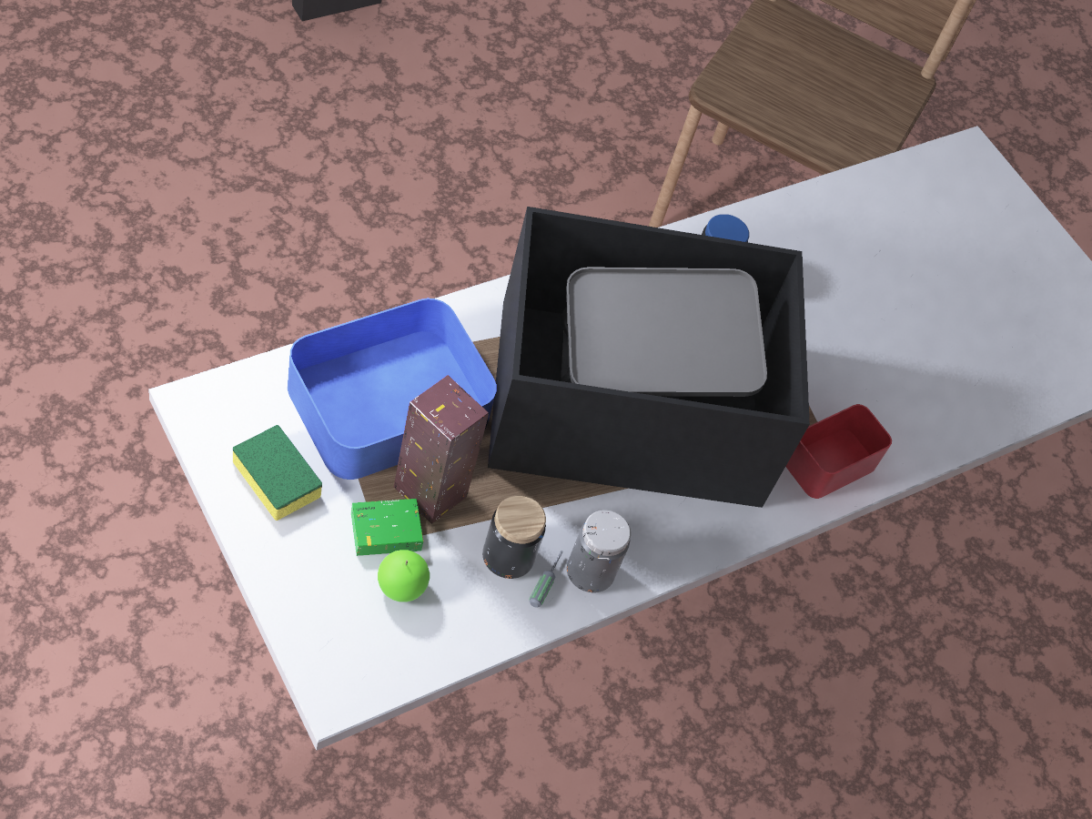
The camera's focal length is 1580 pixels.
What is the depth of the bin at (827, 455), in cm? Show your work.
True size ≈ 15.5 cm
Edges: (792, 474), (883, 427)
Size in the image = √((883 - 792)² + (474 - 427)²) = 102 px
Depth = focal length · true size / size in the image = 1580 · 15.5 / 102 = 240.1 cm
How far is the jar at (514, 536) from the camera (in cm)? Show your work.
True size ≈ 7.0 cm
Edges: (489, 528), (540, 545)
Size in the image = √((540 - 489)² + (545 - 528)²) = 54 px
Depth = focal length · true size / size in the image = 1580 · 7.0 / 54 = 204.8 cm
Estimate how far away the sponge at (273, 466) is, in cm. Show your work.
True size ≈ 11.9 cm
Edges: (252, 437), (302, 506)
Size in the image = √((302 - 252)² + (506 - 437)²) = 85 px
Depth = focal length · true size / size in the image = 1580 · 11.9 / 85 = 221.2 cm
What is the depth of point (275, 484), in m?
2.118
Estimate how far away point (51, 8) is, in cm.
373.0
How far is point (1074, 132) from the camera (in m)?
4.122
